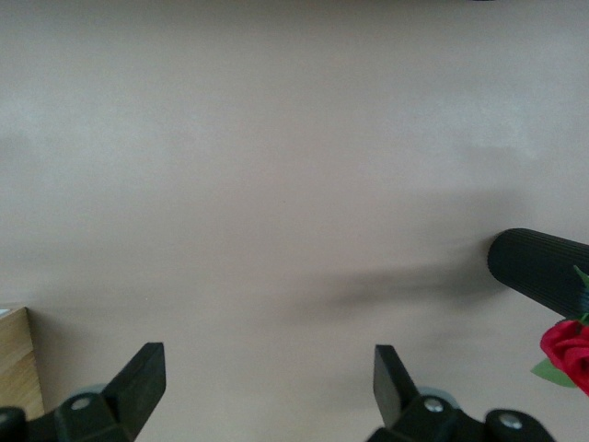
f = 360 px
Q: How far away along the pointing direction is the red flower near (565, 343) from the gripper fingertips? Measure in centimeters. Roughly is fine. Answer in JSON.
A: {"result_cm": 8}
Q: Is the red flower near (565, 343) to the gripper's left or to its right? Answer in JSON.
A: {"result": "right"}
